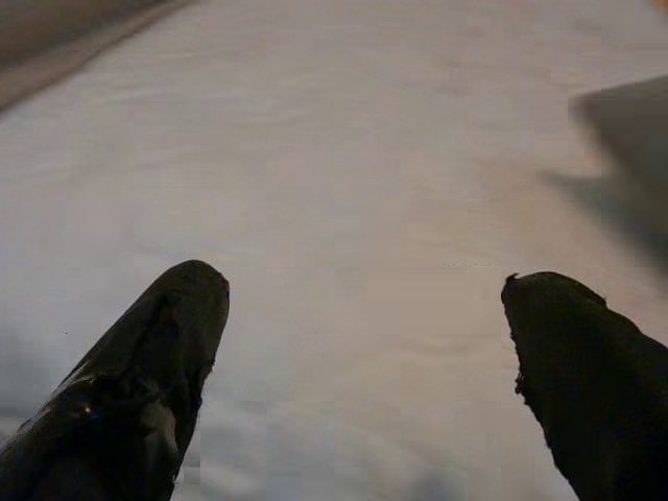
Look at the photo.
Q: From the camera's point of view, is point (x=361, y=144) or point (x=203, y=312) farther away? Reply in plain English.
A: The more distant is point (x=361, y=144).
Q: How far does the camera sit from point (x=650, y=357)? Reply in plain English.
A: Close to 6 cm.
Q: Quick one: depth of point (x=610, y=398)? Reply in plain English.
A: About 7 cm from the camera.
